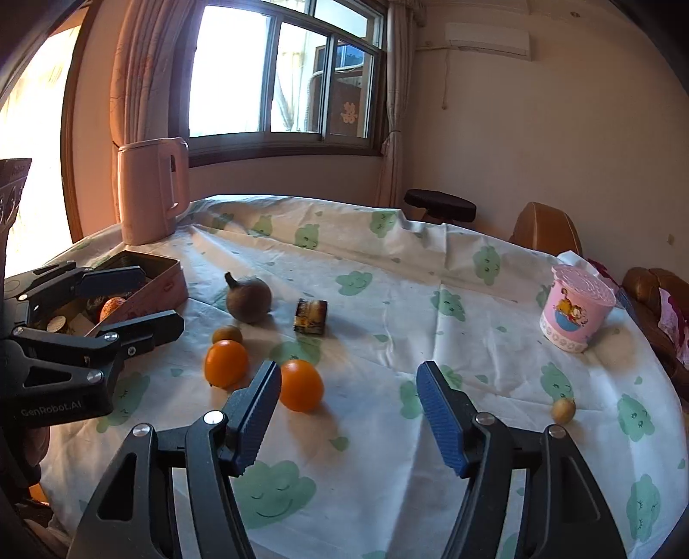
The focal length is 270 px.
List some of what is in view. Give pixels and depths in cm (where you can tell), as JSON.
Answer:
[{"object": "stool", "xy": [439, 206], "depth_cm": 183.8}, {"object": "pink cartoon cup", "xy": [575, 308]}, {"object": "orange fruit", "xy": [111, 308]}, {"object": "small yellowish fruit", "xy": [563, 410]}, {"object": "pink kettle", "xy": [153, 189], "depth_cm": 38.8}]

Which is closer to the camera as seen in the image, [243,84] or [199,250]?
[199,250]

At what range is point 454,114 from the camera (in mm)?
1844

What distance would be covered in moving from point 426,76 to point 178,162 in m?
2.563

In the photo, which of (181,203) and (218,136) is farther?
(218,136)

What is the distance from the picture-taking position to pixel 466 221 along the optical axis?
74.10 inches

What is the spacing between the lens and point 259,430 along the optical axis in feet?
0.252

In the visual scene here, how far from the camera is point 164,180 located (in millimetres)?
403

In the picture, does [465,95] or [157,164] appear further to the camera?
[465,95]

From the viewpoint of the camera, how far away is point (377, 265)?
38.7cm

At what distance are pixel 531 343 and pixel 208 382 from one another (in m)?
0.343

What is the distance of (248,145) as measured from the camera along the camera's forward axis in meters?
1.242

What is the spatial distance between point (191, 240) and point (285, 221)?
0.187 meters

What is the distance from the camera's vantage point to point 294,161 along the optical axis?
149.4 centimetres

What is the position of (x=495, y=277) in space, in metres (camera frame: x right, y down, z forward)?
(0.217, -0.027, 0.344)

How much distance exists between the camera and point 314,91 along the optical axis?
1.464m

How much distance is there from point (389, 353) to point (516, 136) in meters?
2.428

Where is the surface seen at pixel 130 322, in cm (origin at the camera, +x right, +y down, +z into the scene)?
(-10.9, 1.3, 9.9)
